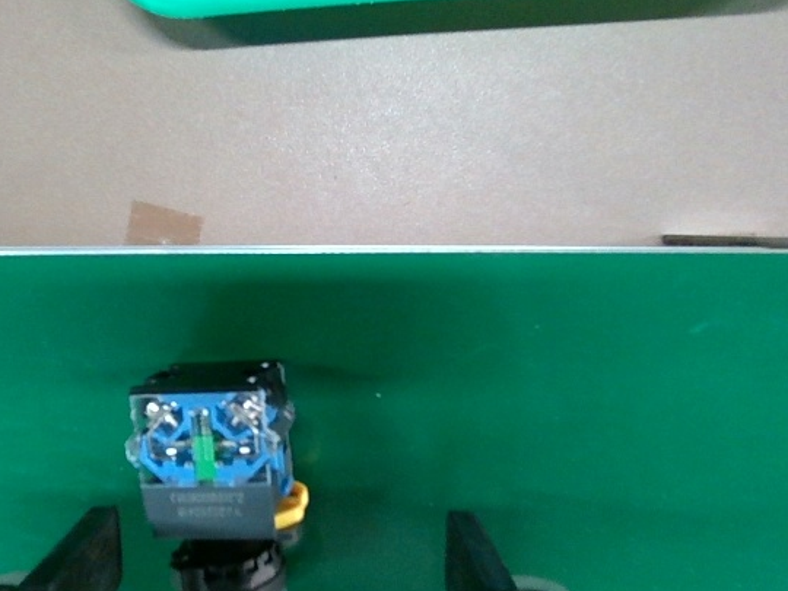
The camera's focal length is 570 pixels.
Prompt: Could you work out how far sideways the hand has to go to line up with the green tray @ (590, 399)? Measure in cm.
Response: Right: 8.1 centimetres

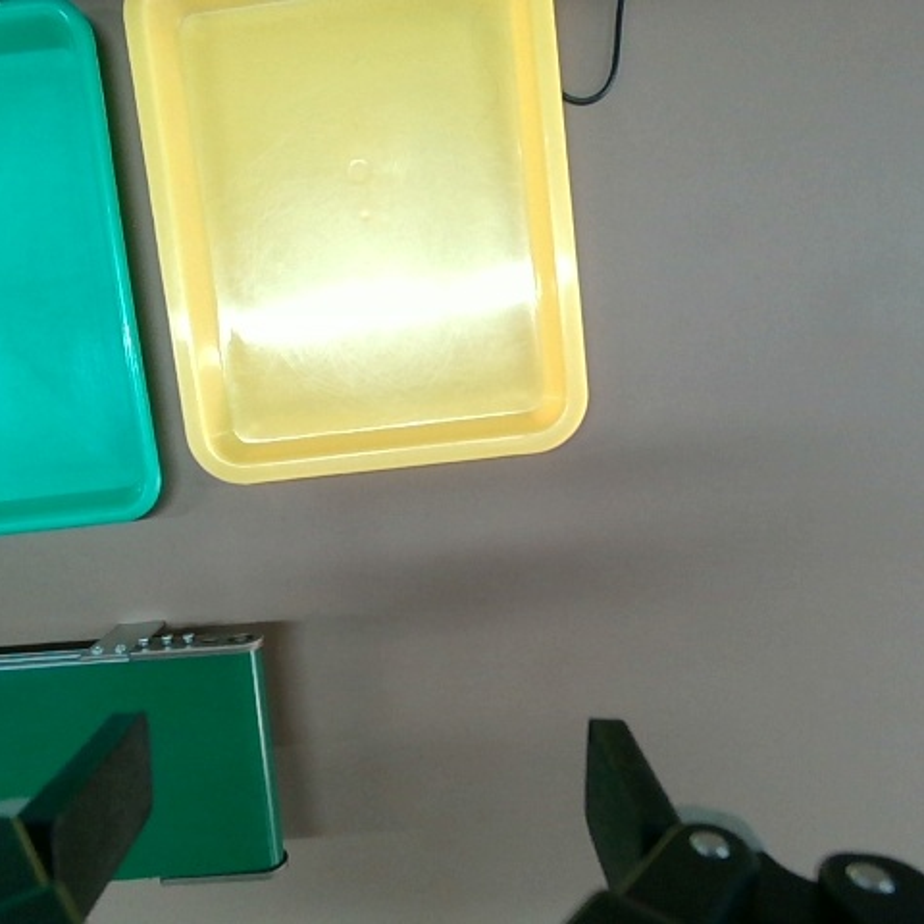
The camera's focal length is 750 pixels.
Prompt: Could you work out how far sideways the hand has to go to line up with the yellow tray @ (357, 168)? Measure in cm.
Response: Left: 3.1 centimetres

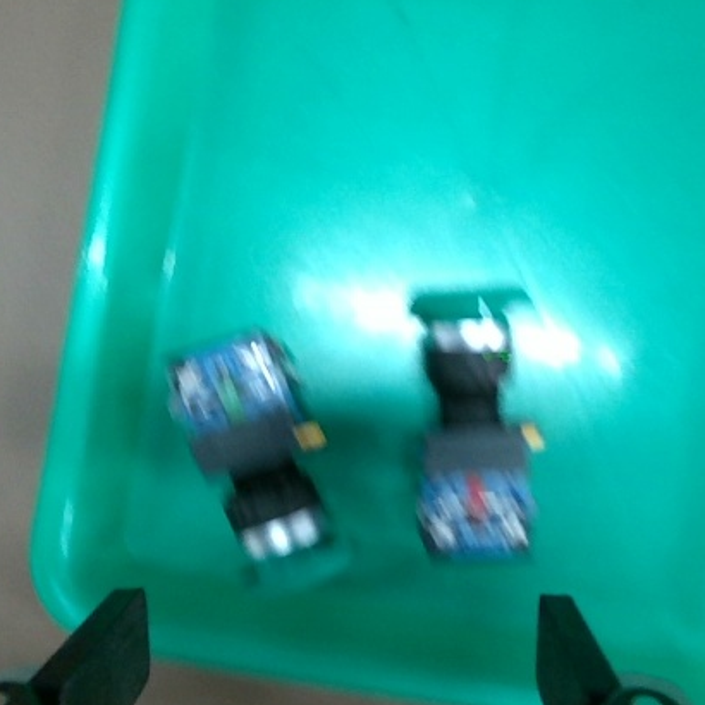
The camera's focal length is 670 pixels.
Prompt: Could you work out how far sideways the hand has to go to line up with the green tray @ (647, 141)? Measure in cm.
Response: Right: 10.1 centimetres

